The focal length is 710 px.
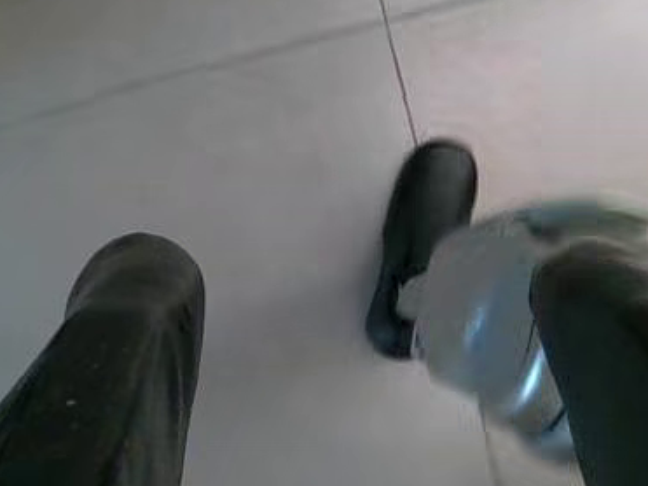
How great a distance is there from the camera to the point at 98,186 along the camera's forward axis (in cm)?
59.9

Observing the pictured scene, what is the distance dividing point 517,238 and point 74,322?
239 millimetres

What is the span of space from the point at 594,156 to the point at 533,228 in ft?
1.124

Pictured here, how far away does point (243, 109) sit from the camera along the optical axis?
593mm

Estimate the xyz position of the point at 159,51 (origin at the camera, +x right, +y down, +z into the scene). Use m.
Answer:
(-0.136, -0.158, 0.587)

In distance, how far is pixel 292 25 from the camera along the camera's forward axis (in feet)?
1.920

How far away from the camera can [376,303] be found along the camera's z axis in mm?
602

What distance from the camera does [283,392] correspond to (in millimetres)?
619

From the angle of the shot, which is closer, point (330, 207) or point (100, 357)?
point (100, 357)

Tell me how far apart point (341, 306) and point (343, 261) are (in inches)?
1.55

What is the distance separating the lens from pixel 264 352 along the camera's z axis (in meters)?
0.615

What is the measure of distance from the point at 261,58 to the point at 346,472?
0.364 m

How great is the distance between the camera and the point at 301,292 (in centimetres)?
61.1

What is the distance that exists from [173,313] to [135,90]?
1.788 ft

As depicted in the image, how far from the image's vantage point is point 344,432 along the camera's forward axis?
62.4 centimetres

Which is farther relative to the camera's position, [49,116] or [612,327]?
[49,116]

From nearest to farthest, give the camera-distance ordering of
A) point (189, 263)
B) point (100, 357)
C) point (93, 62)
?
point (100, 357), point (189, 263), point (93, 62)

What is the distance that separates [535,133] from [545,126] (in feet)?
0.034

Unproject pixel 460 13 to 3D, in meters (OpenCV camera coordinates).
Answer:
(0.113, -0.190, 0.585)

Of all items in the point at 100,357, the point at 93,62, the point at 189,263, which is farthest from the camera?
the point at 93,62

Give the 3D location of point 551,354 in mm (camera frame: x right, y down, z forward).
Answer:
(33, 16, 102)

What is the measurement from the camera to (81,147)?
23.47 inches

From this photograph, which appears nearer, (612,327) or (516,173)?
(612,327)
